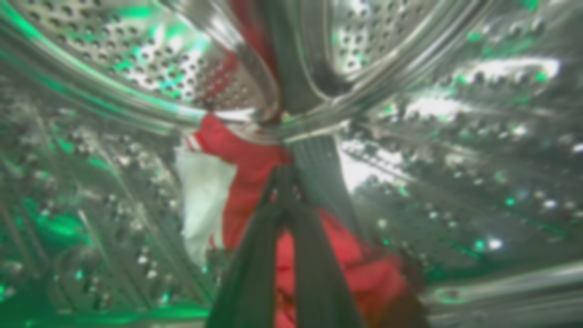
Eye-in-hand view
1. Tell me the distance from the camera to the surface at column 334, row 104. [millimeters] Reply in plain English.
323 mm.
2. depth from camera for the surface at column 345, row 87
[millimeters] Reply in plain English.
The surface at column 345, row 87 sits about 309 mm away.
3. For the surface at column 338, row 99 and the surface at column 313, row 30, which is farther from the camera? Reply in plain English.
The surface at column 338, row 99 is further away.
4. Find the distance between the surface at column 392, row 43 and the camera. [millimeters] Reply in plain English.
Roughly 263 mm from the viewpoint.
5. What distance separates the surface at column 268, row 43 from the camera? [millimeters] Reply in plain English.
I'd estimate 254 mm.
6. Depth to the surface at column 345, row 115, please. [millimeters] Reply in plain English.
It's 320 mm away.
